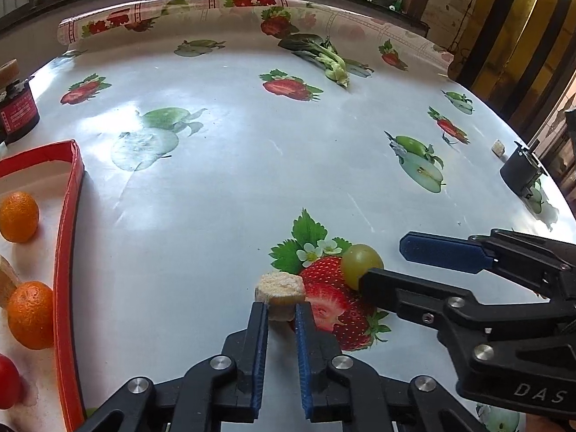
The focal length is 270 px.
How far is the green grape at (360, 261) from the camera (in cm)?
16.2
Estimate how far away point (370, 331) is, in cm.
14.7
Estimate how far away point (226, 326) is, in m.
0.135
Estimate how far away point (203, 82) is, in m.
0.271
